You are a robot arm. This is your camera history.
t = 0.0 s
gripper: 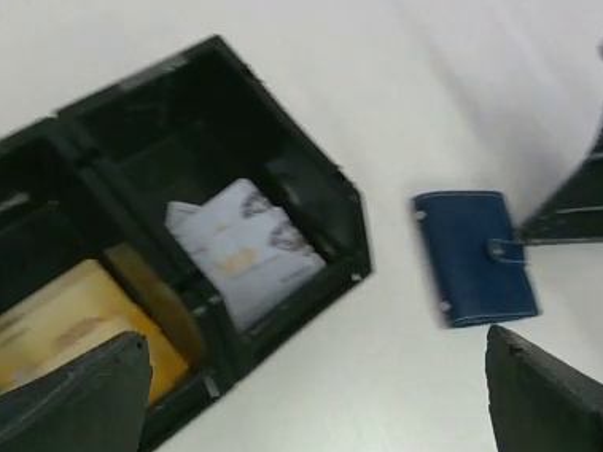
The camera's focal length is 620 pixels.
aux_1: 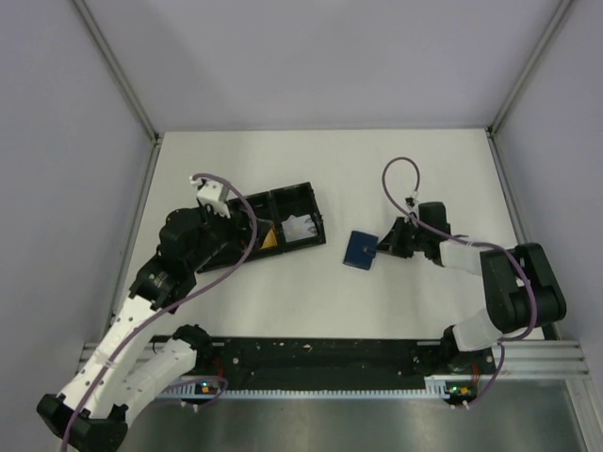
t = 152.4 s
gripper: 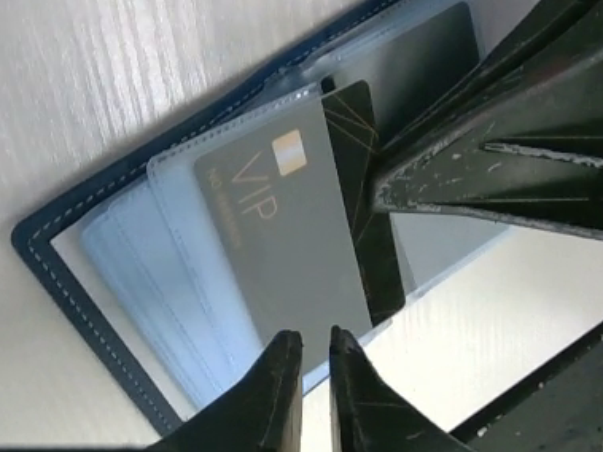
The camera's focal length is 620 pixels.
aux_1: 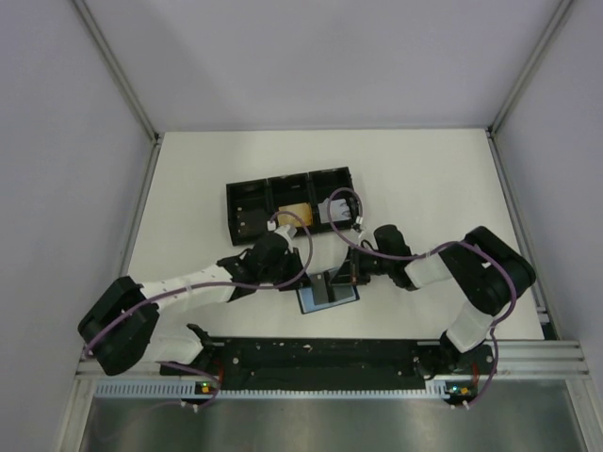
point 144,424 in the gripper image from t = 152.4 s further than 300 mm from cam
No

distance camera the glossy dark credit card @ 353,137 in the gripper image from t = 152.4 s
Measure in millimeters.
Roughly 182 mm.

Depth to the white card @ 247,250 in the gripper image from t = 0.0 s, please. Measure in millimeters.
Maybe 415 mm.

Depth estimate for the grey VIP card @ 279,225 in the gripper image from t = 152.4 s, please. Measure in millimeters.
176 mm or so.

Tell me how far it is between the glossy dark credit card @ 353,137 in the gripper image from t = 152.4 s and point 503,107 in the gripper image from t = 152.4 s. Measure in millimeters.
Close to 42 mm.

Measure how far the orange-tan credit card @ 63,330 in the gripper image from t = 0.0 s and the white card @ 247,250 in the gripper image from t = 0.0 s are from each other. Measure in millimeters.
125 mm or so.

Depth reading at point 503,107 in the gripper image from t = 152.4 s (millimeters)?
Point 503,107 in the gripper image from t = 152.4 s sits about 166 mm away.

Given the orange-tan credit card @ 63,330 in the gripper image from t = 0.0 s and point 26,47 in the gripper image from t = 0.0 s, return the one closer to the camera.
The orange-tan credit card @ 63,330 in the gripper image from t = 0.0 s sits closer.

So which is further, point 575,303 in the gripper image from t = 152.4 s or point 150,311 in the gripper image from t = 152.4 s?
It would be point 575,303 in the gripper image from t = 152.4 s.

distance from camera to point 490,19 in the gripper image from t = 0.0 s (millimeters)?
Roughly 611 mm.

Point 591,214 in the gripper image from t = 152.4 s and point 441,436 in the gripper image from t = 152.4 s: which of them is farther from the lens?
Point 591,214 in the gripper image from t = 152.4 s is the more distant one.

